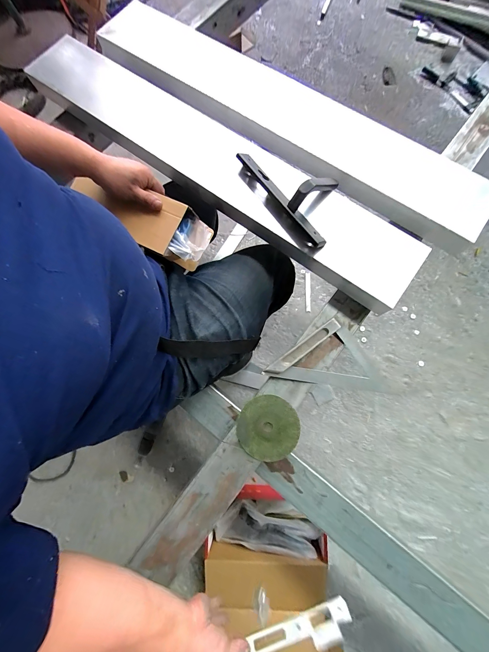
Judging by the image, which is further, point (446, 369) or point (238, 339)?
point (446, 369)

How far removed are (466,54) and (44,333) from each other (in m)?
2.188

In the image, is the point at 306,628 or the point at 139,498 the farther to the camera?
the point at 139,498

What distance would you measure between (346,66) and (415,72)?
364mm

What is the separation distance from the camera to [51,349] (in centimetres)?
18.9

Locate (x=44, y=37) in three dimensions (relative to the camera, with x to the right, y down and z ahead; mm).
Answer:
(-1044, -1507, 1315)

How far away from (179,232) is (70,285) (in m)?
0.271

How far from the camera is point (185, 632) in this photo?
1.090 ft

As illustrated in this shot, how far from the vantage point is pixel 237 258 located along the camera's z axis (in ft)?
1.800

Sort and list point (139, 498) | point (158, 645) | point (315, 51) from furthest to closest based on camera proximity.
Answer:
point (315, 51)
point (139, 498)
point (158, 645)

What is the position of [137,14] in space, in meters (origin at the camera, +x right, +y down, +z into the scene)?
(-0.269, -0.782, 0.633)

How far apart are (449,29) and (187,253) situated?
1.996 meters

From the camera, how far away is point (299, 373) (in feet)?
1.589

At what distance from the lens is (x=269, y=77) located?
0.584 metres

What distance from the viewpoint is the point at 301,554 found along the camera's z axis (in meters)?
0.694

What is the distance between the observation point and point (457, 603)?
1.519 ft

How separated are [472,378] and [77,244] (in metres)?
1.190

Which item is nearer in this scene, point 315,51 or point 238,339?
point 238,339

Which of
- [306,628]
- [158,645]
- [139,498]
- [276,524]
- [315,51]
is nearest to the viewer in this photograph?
[158,645]

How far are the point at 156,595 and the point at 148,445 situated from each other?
0.537m

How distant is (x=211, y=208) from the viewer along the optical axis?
60.4 cm

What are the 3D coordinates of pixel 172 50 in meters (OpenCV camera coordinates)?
(-0.191, -0.727, 0.663)

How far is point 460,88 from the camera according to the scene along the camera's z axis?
1.321 m
